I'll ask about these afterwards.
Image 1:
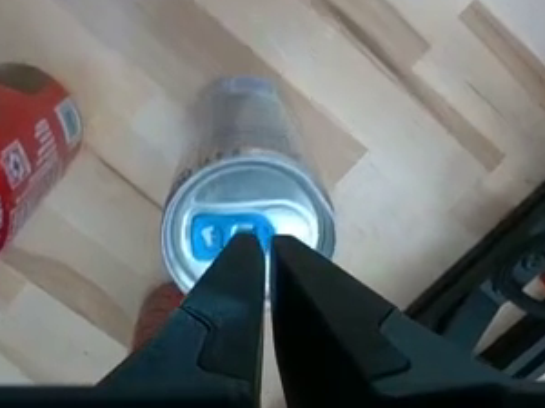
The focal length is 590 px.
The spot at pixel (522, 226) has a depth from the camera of 31.7 centimetres.
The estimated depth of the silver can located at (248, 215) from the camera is 17.4 centimetres.
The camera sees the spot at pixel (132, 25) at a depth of 27.6 centimetres.
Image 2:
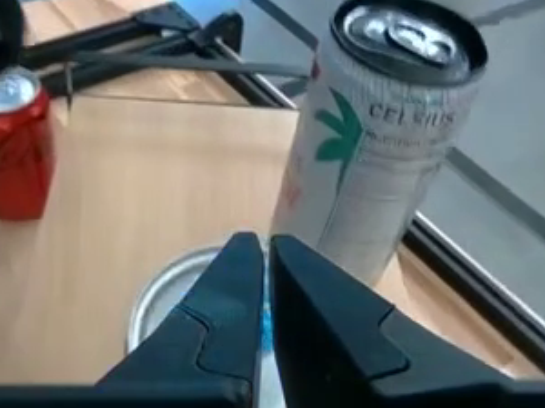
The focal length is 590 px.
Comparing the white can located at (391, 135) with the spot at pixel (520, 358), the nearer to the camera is the white can located at (391, 135).
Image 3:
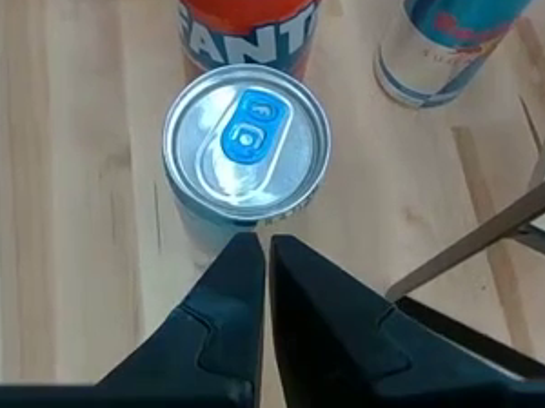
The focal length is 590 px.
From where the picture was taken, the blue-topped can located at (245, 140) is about 18.2 centimetres away.
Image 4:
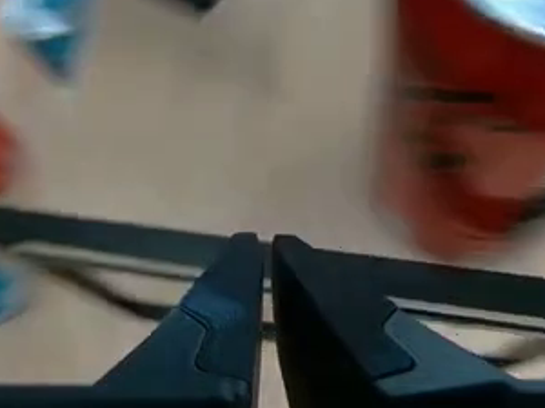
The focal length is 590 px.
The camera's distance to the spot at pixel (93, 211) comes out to 22.3 centimetres.
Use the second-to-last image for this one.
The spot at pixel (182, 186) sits 17.8 centimetres from the camera.
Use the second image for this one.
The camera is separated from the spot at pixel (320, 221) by 23.4 centimetres.
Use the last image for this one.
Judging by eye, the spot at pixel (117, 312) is 35.9 centimetres from the camera.
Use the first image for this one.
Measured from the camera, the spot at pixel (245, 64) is 28.7 centimetres away.
